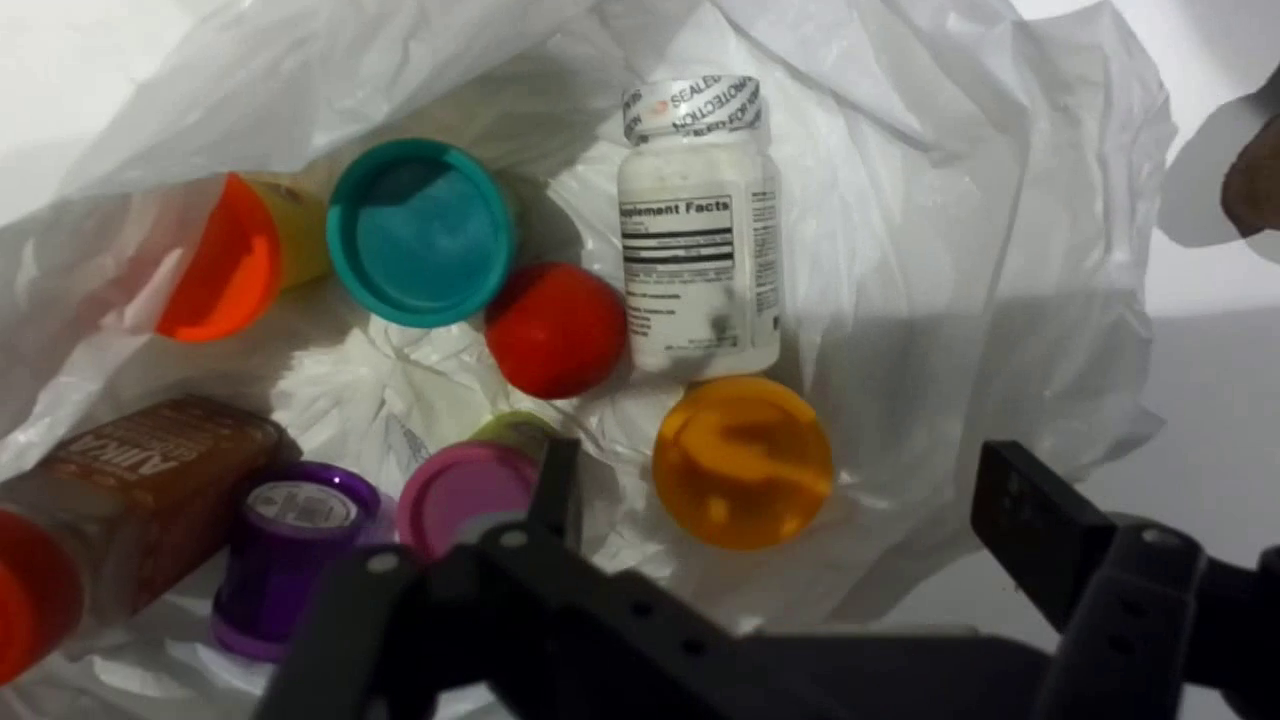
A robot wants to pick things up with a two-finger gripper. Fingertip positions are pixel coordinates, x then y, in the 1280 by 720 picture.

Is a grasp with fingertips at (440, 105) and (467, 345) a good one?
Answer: Yes

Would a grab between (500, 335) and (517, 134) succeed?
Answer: Yes

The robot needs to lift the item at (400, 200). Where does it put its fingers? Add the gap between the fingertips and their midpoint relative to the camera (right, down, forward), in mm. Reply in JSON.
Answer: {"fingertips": [[424, 107], [474, 343]], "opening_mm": 72, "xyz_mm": [-59, -41, 224]}

